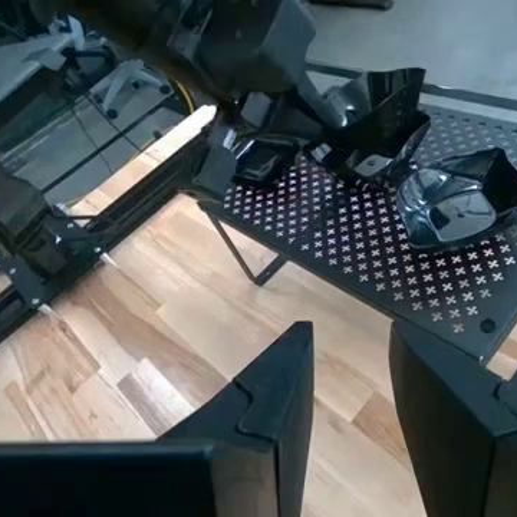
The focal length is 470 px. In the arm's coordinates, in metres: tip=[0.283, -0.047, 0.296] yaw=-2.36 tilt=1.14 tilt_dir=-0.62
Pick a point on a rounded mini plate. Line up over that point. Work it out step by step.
Rounded mini plate: at (463, 194)
Going straight down, the gripper lands: below the image
Error right in the image ≈ 0.047 m
Error up in the image ≈ 0.194 m
Image right, in the arm's axes = (cos(yaw), sin(yaw)) = (cos(-2.36), sin(-2.36)) = (-0.710, -0.704)
Image up, in the arm's axes = (-sin(yaw), cos(yaw)) = (0.704, -0.710)
Move = error right × image right + error up × image up = 0.047 × (-0.710, -0.704) + 0.194 × (0.704, -0.710) = (0.103, -0.171) m
Goal = tip + move = (0.283, -0.047) + (0.103, -0.171) = (0.386, -0.218) m
Distance to move = √(0.103² + (-0.171)²) = 0.200 m
Lined up before the move (within 0.02 m)? 0.200 ≥ 0.02, so no
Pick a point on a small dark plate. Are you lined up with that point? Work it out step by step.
Small dark plate: at (262, 155)
Going straight down, the gripper lands: below the image
Error right in the image ≈ -0.116 m
Error up in the image ≈ 0.320 m
Image right, in the arm's axes = (cos(yaw), sin(yaw)) = (cos(-2.36), sin(-2.36)) = (-0.710, -0.704)
Image up, in the arm's axes = (-sin(yaw), cos(yaw)) = (0.704, -0.710)
Move = error right × image right + error up × image up = -0.116 × (-0.710, -0.704) + 0.320 × (0.704, -0.710) = (0.308, -0.146) m
Goal = tip + move = (0.283, -0.047) + (0.308, -0.146) = (0.591, -0.193) m
Distance to move = √(0.308² + (-0.146)²) = 0.341 m
Lined up (within 0.02 m)? 0.341 ≥ 0.02, so no
